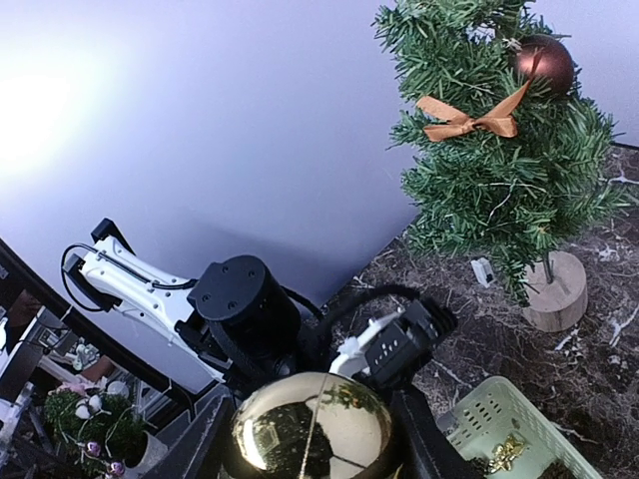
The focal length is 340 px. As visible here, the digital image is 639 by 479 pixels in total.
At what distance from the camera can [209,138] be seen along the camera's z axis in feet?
1.88

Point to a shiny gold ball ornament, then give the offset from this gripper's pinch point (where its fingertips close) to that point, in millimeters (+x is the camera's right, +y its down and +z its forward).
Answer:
[300, 414], offset (-3, -13, -23)

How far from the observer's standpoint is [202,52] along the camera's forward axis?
1.700 ft

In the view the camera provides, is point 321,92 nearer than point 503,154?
No

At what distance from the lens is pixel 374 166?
2.279ft

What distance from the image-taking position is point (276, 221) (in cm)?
66.2

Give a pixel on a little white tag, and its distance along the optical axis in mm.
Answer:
(482, 271), 299 mm

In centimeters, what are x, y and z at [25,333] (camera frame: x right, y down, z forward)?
(-71.8, 23.6, 63.1)

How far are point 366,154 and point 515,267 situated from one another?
49.3 cm

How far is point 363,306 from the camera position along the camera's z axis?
24.31 inches

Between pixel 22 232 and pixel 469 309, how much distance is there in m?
0.80

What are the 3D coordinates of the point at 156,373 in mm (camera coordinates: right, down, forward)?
(-344, 298, 671)

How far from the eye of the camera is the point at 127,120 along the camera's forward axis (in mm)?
514

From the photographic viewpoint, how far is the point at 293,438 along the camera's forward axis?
6.7cm

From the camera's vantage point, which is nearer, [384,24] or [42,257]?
[384,24]

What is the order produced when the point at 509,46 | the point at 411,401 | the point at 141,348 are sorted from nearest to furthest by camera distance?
1. the point at 411,401
2. the point at 509,46
3. the point at 141,348

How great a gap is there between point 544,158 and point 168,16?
60.1cm

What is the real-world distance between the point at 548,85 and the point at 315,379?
21.5 cm

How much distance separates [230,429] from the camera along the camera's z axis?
7.6cm
